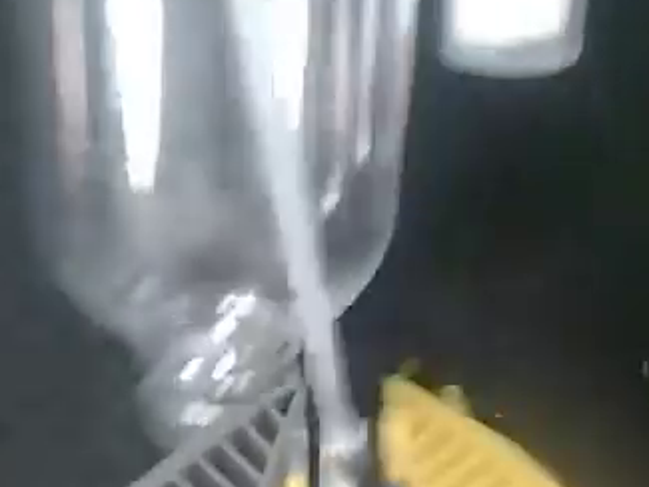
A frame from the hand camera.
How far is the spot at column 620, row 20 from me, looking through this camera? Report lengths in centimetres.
about 12.4 centimetres
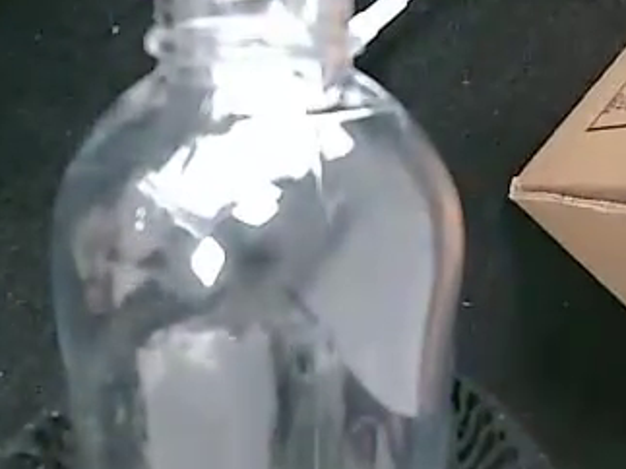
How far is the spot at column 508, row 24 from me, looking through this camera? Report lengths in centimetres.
about 18.1 centimetres
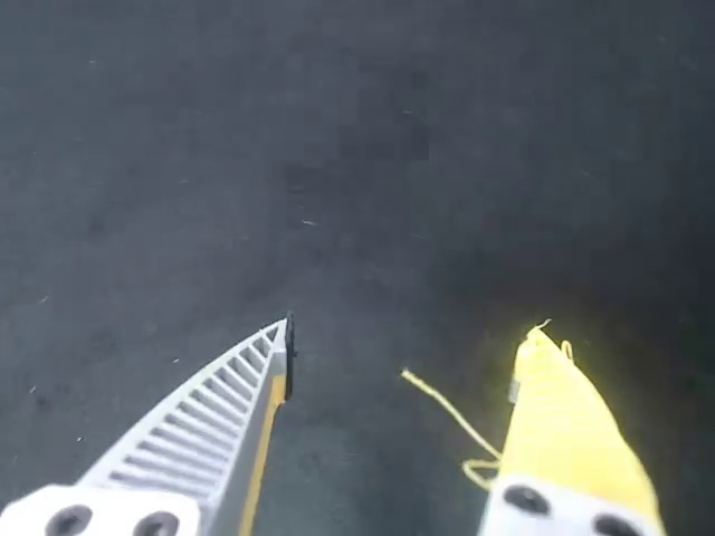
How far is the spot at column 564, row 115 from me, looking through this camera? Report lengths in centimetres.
about 16.4 centimetres
